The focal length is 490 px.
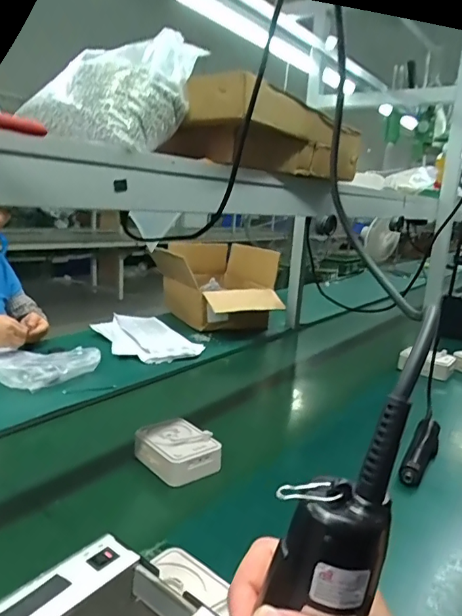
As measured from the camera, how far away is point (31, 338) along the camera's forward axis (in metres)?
1.271

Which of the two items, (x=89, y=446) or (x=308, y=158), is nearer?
(x=308, y=158)

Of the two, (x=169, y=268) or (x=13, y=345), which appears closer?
(x=13, y=345)

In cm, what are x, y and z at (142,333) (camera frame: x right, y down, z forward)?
(-25.2, 7.4, 140.1)

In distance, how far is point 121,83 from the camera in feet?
1.567

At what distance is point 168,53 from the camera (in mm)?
544

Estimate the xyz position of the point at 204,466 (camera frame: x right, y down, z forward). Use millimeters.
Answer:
(-41, 244, 754)

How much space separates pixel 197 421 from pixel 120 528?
0.377 metres

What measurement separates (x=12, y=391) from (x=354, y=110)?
1.283 meters

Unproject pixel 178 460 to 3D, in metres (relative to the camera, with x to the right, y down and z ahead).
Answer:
(-0.080, 0.230, 0.739)

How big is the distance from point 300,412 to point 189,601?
79.1cm

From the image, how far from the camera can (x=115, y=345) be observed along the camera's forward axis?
4.356ft

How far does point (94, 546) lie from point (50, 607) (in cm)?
5.7

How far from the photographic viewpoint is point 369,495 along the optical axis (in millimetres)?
192

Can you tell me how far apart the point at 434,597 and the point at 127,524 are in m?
0.415

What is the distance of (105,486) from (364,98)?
4.209 ft

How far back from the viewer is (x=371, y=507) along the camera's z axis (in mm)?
191

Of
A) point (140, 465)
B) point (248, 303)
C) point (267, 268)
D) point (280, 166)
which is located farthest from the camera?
point (267, 268)

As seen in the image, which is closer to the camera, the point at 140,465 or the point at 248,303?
the point at 140,465

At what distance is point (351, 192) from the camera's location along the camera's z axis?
848 mm

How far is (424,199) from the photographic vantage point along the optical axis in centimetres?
123.2

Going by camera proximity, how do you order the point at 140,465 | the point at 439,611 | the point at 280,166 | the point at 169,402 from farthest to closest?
the point at 169,402 → the point at 140,465 → the point at 280,166 → the point at 439,611

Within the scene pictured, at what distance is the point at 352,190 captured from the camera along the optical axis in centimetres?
84.6
